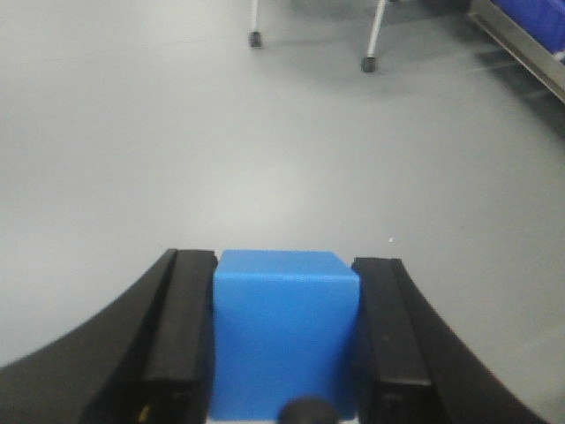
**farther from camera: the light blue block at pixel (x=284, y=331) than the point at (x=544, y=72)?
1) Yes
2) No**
2

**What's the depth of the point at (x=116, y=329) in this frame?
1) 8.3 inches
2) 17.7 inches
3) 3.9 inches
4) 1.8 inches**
3

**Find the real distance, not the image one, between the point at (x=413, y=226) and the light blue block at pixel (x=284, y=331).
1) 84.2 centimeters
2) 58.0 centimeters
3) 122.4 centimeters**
3

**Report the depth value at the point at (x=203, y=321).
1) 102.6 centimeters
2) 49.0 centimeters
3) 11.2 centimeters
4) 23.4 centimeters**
3

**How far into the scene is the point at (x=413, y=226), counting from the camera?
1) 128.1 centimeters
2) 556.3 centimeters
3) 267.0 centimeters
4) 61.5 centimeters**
1

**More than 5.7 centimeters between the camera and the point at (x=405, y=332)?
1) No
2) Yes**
2

